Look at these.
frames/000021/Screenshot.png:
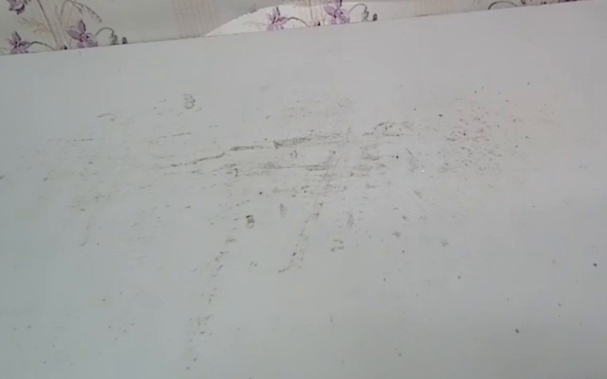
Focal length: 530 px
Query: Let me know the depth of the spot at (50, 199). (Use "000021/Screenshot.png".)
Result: 347mm
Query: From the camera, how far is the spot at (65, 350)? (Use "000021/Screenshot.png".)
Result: 266mm
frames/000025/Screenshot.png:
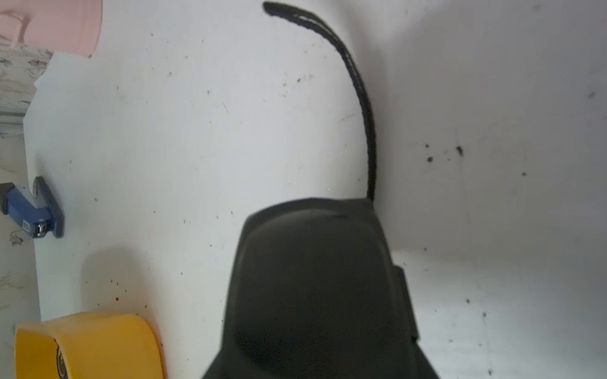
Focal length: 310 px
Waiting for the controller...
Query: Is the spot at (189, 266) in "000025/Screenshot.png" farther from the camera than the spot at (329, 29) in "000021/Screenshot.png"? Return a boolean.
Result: false
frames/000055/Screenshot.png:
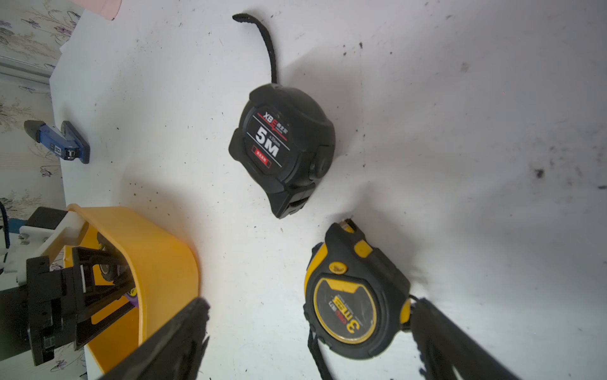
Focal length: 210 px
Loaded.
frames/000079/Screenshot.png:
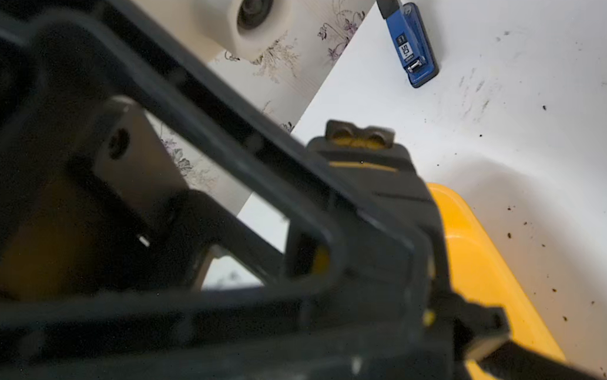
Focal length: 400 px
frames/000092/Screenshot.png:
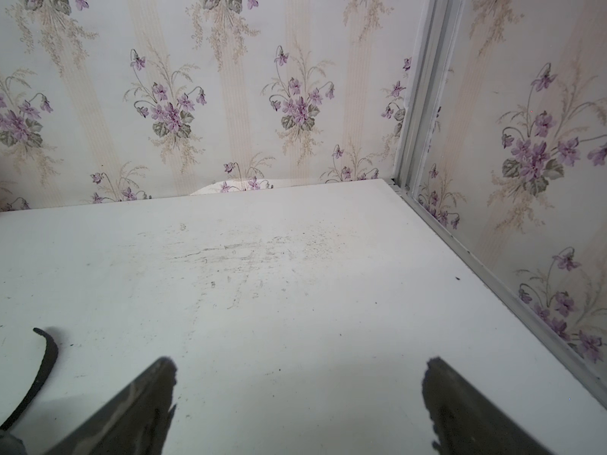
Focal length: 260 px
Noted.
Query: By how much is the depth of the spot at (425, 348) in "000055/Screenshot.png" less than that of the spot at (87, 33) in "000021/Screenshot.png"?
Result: 455mm
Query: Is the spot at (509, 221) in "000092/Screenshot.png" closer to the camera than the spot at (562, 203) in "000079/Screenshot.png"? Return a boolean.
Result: false
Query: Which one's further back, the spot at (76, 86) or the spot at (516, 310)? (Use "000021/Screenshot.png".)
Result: the spot at (76, 86)
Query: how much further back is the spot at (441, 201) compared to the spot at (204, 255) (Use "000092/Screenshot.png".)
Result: 129mm
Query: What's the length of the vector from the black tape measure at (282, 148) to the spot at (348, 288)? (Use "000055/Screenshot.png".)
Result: 87mm
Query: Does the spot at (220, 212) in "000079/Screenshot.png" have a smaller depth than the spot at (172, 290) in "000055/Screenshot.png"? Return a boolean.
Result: true
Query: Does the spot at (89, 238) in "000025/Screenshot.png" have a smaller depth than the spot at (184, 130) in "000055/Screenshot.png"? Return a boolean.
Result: false
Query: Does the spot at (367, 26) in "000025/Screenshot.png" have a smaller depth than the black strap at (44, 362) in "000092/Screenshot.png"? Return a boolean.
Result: true
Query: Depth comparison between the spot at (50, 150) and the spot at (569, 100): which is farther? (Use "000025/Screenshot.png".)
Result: the spot at (50, 150)
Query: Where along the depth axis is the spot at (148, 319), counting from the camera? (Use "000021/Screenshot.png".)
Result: 269mm
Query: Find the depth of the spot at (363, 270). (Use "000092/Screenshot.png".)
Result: 305mm
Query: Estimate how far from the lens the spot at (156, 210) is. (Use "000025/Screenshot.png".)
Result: 280mm
